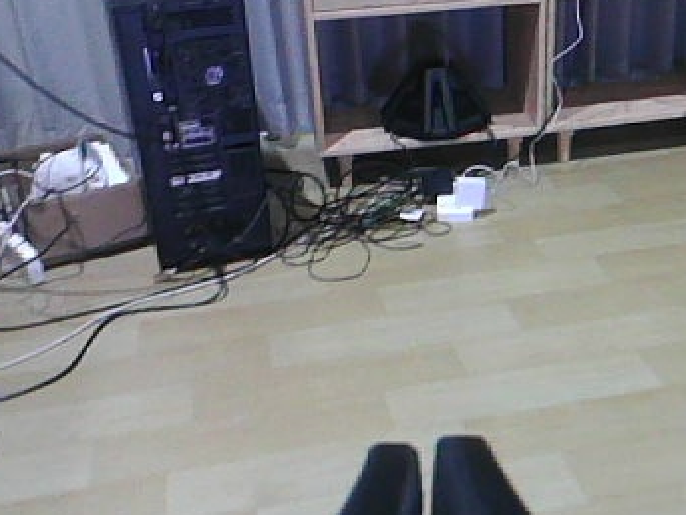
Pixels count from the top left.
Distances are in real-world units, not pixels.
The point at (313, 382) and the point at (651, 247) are 0.85 metres apart.
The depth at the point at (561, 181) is 2.47 metres.
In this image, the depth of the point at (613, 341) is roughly 1.80 metres.
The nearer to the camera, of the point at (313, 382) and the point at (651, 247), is the point at (313, 382).
